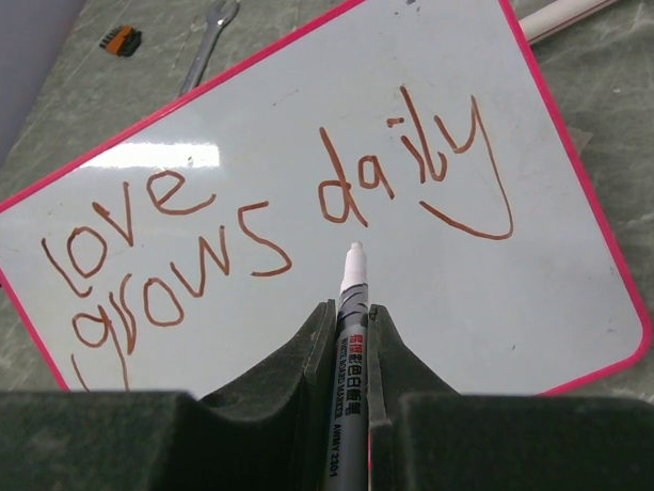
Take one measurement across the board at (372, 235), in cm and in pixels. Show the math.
Physical span ≈ 41.6 cm
Edges: (56, 378), (571, 146)
Span in pixels = √((571 − 56)² + (378 − 146)²) = 565 px
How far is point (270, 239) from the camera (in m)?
0.33
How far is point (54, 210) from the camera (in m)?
0.34
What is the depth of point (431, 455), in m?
0.03
